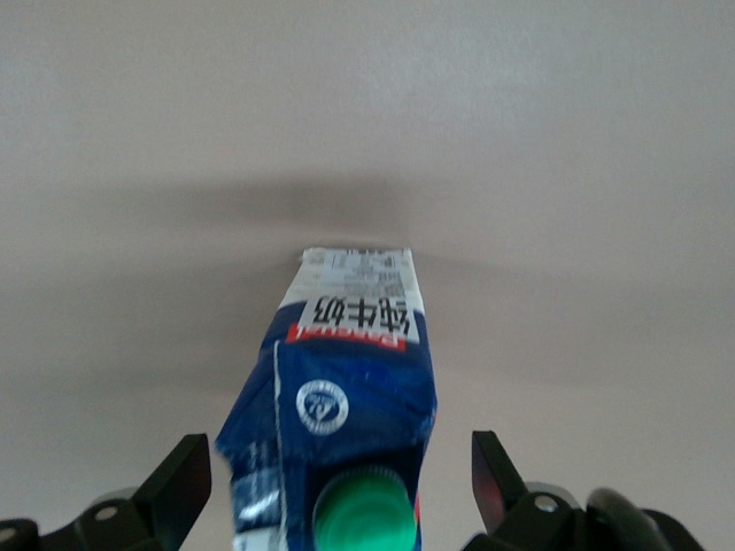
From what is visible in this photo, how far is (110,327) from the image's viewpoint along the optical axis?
1.095ft

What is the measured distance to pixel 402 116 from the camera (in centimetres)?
28.7

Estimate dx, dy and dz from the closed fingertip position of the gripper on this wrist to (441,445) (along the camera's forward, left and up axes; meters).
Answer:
(0.200, -0.069, -0.079)

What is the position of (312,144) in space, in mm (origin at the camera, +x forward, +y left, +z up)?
(293, 38, 88)

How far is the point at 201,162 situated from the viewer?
297 millimetres

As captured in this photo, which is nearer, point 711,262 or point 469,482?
point 711,262

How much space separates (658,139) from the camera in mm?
290

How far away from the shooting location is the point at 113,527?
0.098m

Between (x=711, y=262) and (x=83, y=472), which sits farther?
(x=83, y=472)

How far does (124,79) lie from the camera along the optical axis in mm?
281

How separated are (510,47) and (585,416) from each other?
0.280 metres

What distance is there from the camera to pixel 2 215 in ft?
1.010

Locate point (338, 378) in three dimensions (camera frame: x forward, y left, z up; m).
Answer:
(0.151, 0.011, -0.034)

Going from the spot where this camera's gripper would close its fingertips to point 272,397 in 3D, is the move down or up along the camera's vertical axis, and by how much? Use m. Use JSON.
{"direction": "up", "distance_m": 0.021}

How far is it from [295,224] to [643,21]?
25.3 centimetres

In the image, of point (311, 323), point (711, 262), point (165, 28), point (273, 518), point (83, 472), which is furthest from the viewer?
point (83, 472)

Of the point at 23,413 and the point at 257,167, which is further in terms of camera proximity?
the point at 23,413

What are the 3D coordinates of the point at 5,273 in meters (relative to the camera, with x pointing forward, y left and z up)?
(0.321, 0.266, 0.003)

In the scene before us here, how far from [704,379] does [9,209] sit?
20.85 inches

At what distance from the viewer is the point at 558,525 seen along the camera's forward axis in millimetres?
96

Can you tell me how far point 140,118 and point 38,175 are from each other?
0.275ft

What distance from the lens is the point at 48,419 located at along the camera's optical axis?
358 millimetres

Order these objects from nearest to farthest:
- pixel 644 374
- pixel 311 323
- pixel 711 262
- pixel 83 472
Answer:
pixel 311 323, pixel 711 262, pixel 644 374, pixel 83 472

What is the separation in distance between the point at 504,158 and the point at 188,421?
1.030 ft

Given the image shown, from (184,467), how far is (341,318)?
83 millimetres

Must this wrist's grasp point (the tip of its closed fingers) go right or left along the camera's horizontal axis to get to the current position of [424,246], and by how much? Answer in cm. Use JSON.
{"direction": "right", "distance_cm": 4.9}

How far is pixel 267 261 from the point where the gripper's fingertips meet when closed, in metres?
0.180
